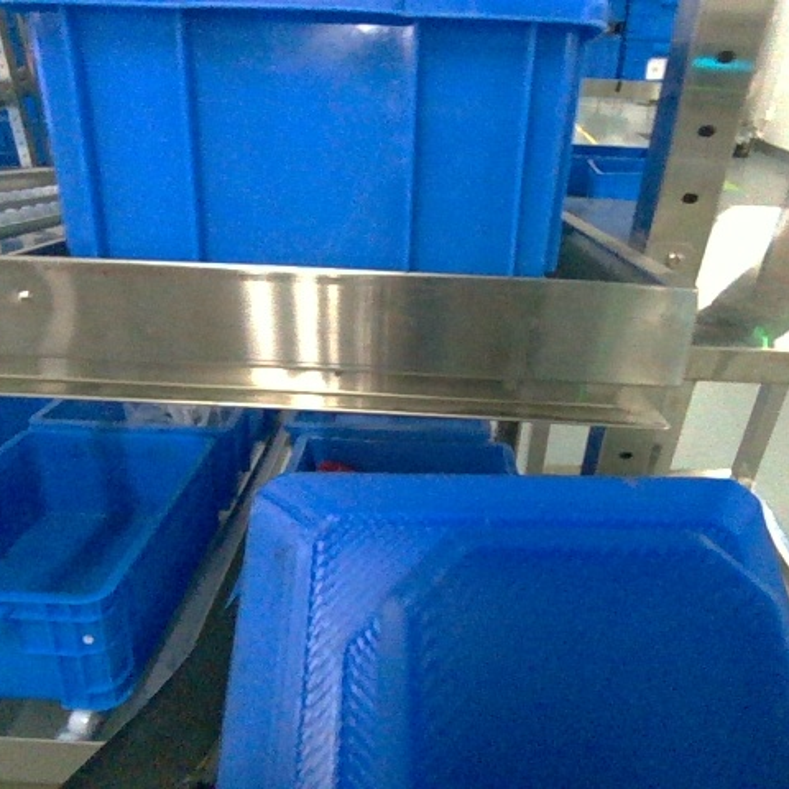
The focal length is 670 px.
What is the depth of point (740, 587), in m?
0.072
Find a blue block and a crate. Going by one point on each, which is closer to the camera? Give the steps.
Blue block: pixel (339, 132), depth ≈ 39.6 cm
Crate: pixel (25, 615), depth ≈ 71.1 cm
Compare the depths: 39.6 < 71.1
Closer: blue block
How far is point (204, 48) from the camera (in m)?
0.379
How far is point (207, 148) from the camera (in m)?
0.403
